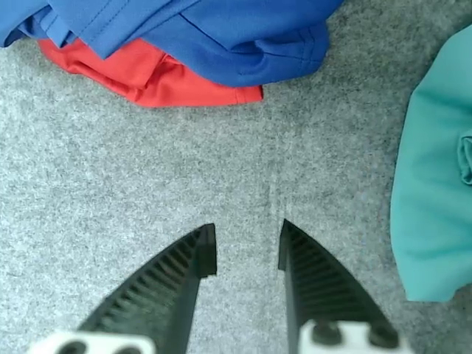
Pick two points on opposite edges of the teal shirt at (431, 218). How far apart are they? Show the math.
Physical size ≈ 15.2 cm
Endpoints: (431, 66), (431, 301)
Size in the image = 301 − 66 = 235 px
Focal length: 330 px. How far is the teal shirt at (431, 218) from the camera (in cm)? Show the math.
Depth = focal length × physical size ÷ size in the image = 330 × 15.2 ÷ 235 = 21.3 cm
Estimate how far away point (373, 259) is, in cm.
24.2
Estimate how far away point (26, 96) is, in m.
0.245
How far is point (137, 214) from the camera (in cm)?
25.3
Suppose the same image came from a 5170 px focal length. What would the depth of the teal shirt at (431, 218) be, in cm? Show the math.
Depth = focal length × physical size ÷ size in the image = 5170 × 15.2 ÷ 235 = 334.4 cm
